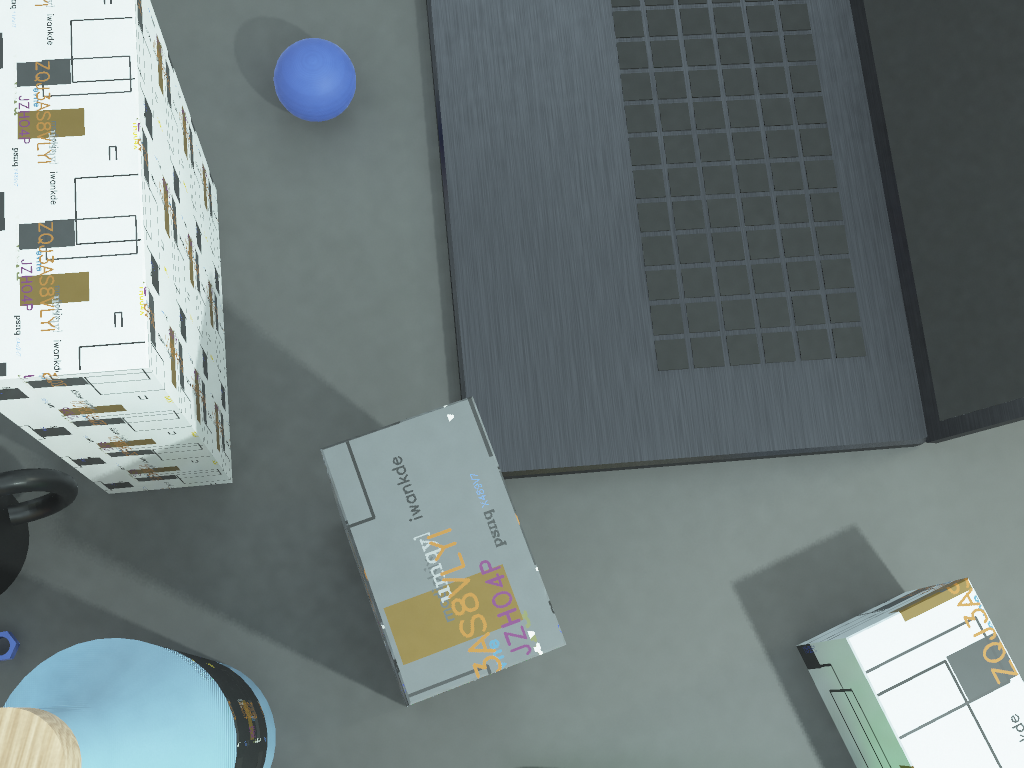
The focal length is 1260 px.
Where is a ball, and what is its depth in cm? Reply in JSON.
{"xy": [315, 79], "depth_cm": 64.2}
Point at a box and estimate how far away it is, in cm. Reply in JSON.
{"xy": [440, 550], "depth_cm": 45.2}
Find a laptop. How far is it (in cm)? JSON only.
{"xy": [731, 225], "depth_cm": 67.2}
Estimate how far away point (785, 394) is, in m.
0.65
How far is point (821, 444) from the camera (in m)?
0.65
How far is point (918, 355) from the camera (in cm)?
66.1
